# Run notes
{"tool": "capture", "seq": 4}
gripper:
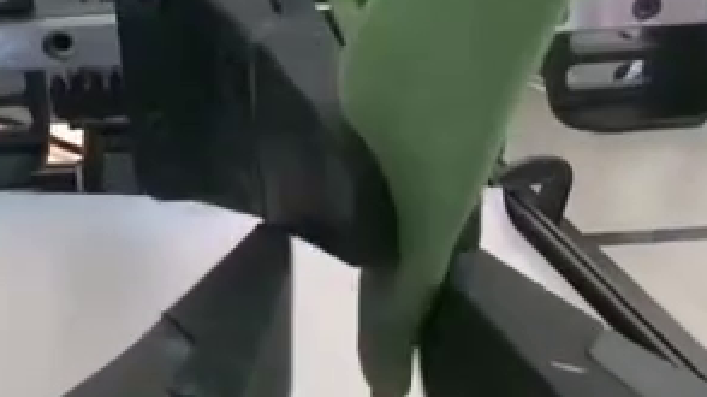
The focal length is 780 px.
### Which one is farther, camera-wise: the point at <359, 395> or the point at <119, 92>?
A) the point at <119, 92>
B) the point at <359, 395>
B

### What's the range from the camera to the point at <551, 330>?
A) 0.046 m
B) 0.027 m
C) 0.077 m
C

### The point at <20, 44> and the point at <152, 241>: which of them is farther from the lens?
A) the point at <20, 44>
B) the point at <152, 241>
B

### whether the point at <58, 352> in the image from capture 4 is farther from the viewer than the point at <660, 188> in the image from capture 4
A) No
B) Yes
A

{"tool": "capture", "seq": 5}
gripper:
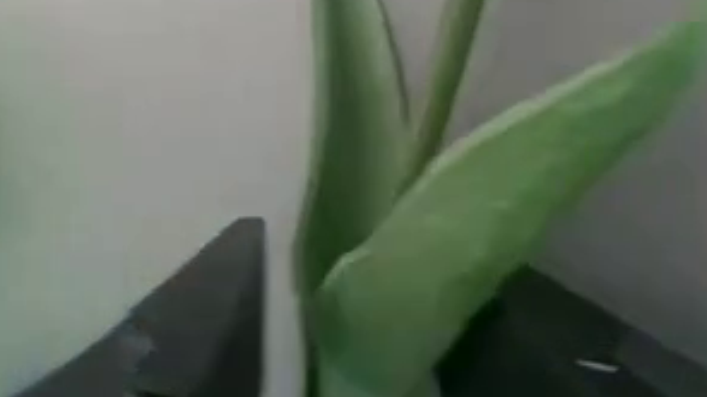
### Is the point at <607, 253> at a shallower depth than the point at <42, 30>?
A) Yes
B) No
A

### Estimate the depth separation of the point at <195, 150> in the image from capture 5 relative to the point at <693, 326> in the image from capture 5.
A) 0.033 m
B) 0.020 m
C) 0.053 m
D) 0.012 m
A

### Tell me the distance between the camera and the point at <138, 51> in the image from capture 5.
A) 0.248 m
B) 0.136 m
B

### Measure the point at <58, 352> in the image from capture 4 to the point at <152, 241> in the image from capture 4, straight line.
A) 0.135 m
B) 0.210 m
A

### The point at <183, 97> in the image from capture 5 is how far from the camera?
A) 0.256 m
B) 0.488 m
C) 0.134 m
C

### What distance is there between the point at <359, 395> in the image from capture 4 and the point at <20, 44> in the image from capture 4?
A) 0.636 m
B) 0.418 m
B

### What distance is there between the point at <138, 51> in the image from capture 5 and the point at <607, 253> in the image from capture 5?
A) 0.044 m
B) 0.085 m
B

